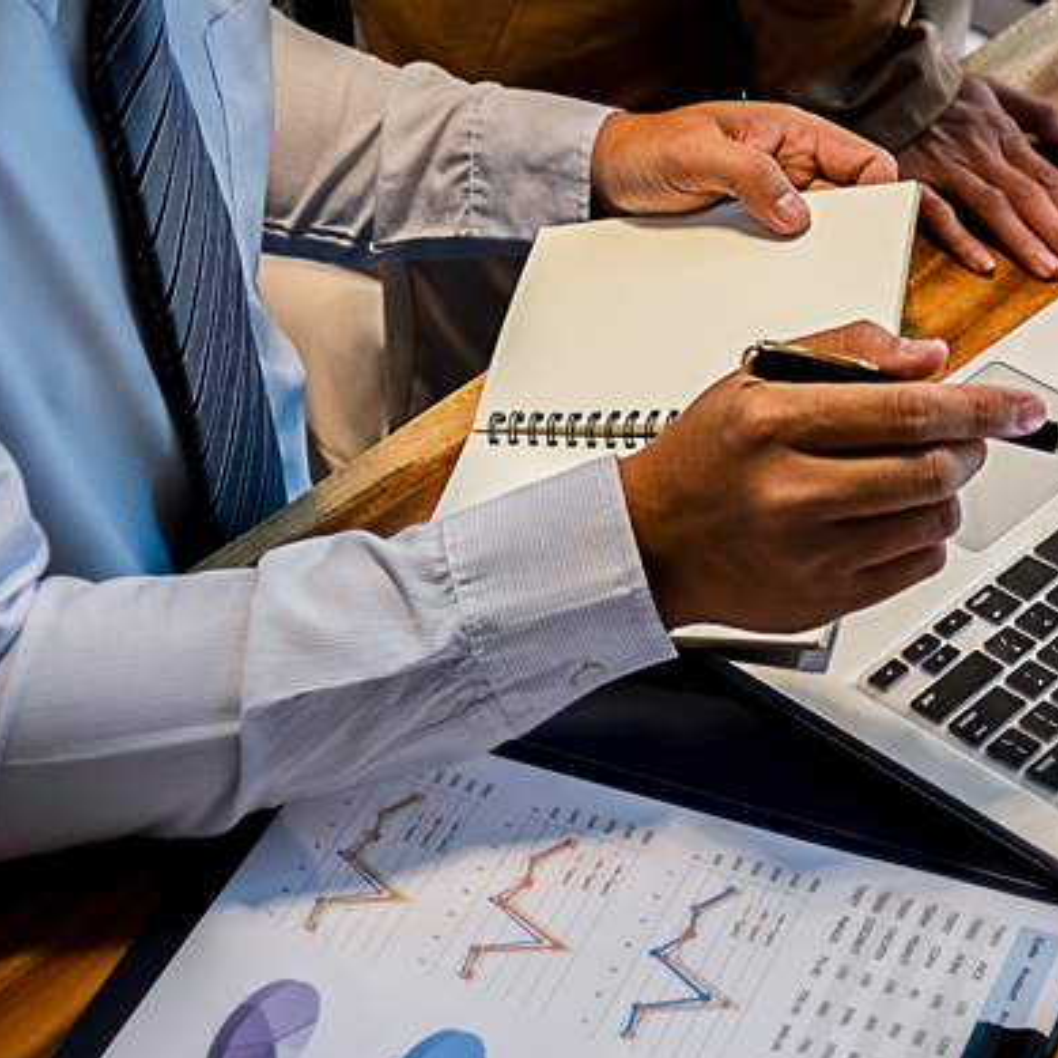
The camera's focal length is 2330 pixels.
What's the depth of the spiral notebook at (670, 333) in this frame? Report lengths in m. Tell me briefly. The camera is 0.912 m from the spiral notebook at (670, 333).
